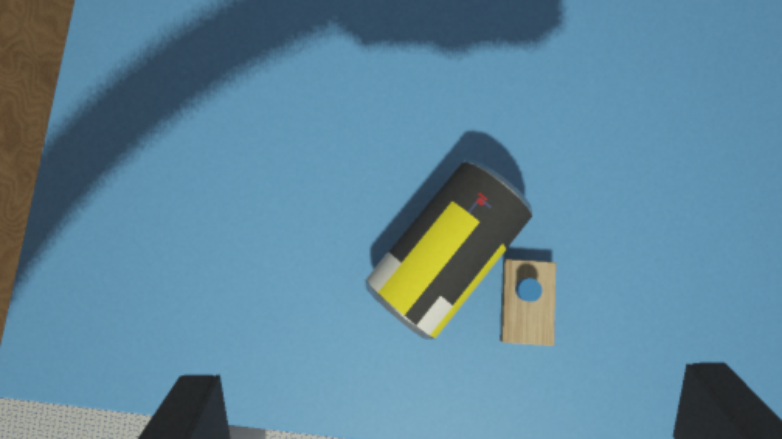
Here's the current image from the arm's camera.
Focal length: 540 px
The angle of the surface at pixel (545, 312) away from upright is 90°.
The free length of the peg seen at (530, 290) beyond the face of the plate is 18 mm.
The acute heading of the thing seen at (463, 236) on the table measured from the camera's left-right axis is 50°.
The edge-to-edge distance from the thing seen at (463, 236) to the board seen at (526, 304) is 9 mm.
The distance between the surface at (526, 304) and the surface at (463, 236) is 85 mm.
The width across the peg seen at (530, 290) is 17 mm.
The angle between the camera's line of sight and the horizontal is 83°.
